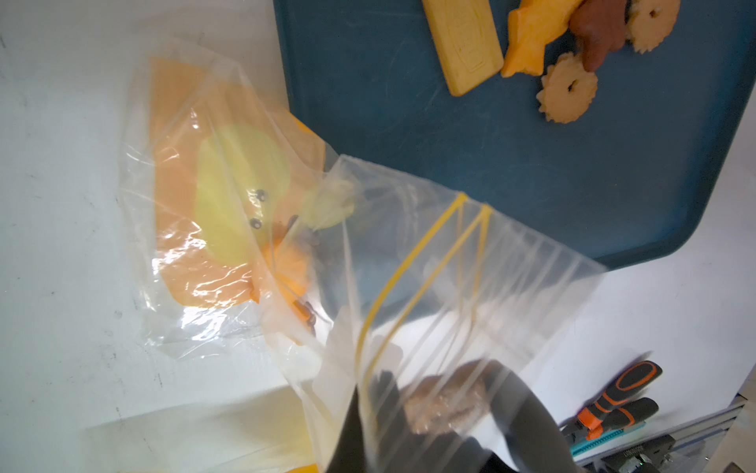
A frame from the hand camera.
sideways move to the blue tray at 607,181 ... 7.7 in to the right
the brown cookie at 597,20 lateral offset from jaws ... 5.3 in to the right
the blue tray at 607,181 ahead of fingertips along the approach axis ... 6.1 in
